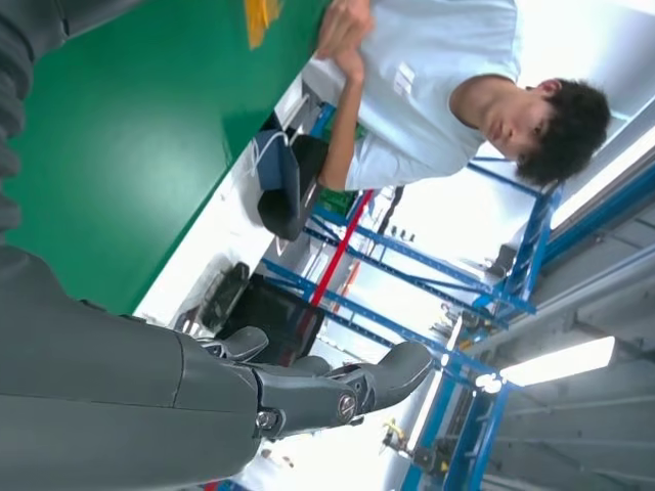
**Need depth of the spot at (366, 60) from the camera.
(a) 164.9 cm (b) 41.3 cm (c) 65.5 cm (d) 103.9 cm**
(d) 103.9 cm

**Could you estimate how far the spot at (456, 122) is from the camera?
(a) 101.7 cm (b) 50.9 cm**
(a) 101.7 cm

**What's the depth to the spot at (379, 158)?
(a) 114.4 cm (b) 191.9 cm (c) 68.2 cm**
(a) 114.4 cm

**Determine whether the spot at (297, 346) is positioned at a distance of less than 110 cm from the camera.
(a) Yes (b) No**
(b) No

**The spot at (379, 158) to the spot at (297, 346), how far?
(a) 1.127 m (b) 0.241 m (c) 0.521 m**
(a) 1.127 m

